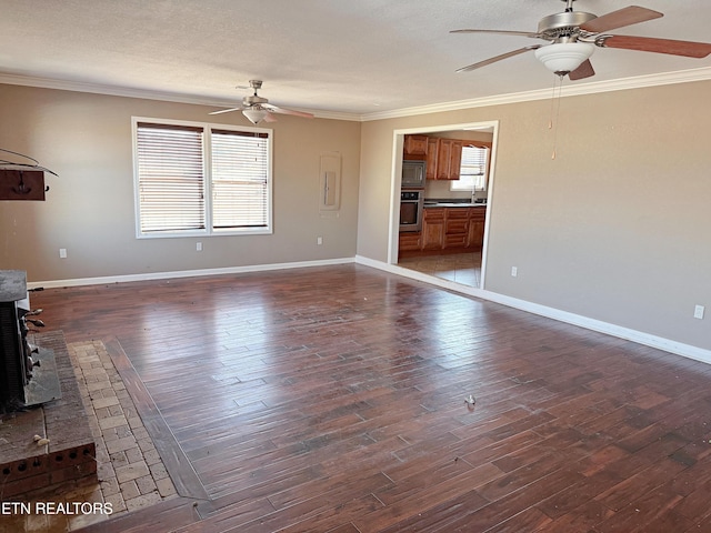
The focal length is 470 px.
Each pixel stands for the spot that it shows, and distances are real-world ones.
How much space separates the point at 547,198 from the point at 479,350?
6.90 ft

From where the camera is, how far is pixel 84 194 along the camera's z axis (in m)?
5.79

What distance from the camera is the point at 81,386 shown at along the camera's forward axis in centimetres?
323

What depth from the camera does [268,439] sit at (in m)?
2.71

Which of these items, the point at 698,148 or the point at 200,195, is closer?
the point at 698,148

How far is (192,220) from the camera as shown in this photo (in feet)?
21.8

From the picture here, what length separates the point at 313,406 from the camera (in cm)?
309

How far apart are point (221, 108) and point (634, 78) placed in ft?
16.5

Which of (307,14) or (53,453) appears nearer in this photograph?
(53,453)

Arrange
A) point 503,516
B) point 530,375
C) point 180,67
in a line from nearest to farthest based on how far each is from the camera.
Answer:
1. point 503,516
2. point 530,375
3. point 180,67

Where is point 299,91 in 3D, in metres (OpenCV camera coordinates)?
(-0.65, -2.04, 5.52)

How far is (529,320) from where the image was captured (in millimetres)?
5176

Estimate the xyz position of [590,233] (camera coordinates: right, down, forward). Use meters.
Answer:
(2.42, -0.34, 4.88)

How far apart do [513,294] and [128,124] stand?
522 cm

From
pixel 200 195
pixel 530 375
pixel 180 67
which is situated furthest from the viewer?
pixel 200 195

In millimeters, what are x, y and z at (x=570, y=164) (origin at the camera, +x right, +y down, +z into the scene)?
(2267, -1072, 4988)

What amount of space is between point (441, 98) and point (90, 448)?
5.20 meters

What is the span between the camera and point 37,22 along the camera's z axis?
3.18 meters

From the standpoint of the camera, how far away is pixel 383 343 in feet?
14.1

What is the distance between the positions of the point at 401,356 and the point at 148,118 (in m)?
4.54

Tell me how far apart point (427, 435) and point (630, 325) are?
2.93m

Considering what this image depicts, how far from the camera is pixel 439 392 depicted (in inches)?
132

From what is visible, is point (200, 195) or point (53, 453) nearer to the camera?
point (53, 453)
